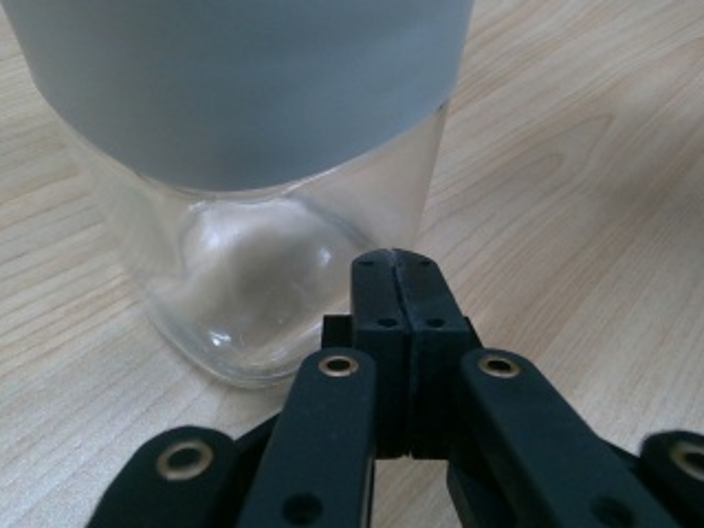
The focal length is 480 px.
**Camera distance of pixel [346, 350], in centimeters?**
7.8 centimeters or so.

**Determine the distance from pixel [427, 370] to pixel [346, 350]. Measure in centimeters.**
Close to 1.6 centimeters.

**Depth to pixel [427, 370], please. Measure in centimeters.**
8.4 centimeters from the camera.

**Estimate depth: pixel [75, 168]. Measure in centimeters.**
Maybe 24.3 centimeters.

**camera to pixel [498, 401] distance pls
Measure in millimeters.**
Roughly 65 millimeters.

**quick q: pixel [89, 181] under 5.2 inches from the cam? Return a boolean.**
False

